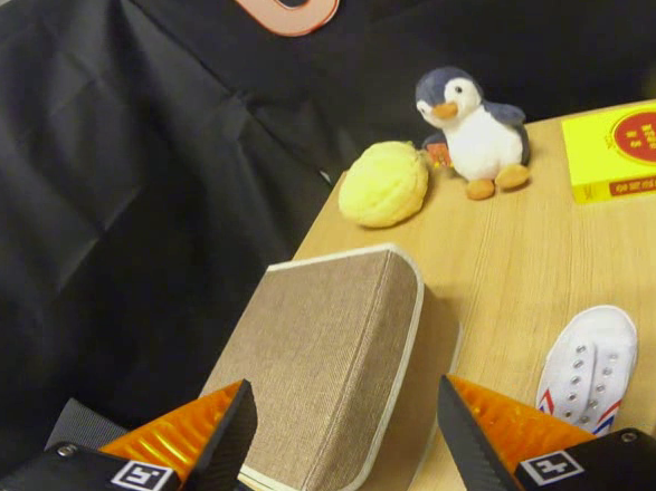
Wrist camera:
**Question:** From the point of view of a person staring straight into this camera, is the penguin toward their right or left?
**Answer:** Left

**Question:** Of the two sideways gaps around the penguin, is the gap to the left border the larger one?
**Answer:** Yes

